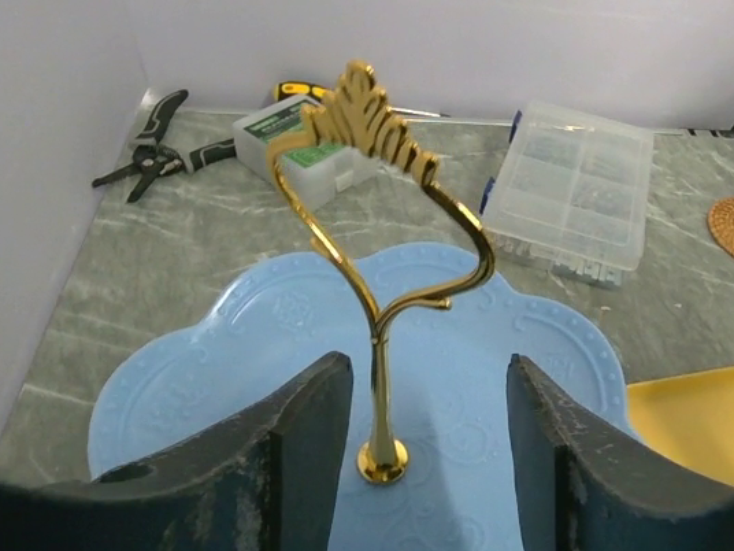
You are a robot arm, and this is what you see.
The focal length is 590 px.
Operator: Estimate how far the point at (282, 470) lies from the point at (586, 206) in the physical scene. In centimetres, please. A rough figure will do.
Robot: 46 cm
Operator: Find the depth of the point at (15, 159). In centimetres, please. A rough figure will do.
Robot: 44 cm
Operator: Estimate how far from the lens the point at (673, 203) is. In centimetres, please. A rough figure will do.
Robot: 57 cm
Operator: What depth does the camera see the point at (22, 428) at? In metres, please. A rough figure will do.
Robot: 0.40 m
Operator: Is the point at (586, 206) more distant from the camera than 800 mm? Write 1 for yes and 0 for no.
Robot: 0
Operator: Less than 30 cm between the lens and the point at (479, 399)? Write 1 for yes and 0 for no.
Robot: 1
